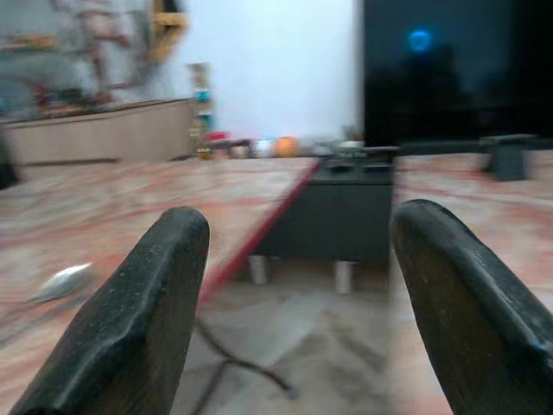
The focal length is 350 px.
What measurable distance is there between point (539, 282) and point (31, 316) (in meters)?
0.527

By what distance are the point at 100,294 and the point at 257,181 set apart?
0.769 meters

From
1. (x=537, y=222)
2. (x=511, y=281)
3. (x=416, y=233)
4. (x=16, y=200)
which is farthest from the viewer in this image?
(x=16, y=200)

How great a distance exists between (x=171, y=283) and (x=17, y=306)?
45.8cm

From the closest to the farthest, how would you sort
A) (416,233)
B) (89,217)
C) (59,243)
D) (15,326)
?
(416,233), (15,326), (59,243), (89,217)

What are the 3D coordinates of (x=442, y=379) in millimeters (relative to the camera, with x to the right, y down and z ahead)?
(36, 38, 77)

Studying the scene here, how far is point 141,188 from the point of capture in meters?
0.889

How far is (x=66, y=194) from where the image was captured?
924 millimetres

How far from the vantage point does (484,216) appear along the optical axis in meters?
0.488

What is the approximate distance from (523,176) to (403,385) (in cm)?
54.2

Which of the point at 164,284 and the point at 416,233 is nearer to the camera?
the point at 164,284

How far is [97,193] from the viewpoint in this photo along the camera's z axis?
2.956 feet

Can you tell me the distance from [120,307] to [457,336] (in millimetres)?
64

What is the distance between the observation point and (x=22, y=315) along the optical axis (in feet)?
1.286

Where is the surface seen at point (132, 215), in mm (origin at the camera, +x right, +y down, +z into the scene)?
(-288, 16, 685)

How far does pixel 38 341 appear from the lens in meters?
0.345

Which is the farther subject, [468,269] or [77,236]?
[77,236]

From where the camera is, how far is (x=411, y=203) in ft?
0.334

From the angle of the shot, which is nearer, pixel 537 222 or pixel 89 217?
pixel 537 222

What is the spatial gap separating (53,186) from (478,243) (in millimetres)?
1216

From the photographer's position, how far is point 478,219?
48.1 centimetres

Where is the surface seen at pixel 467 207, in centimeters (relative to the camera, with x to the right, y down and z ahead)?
(28.3, -0.1, 52.6)

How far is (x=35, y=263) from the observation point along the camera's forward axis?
1.713 feet
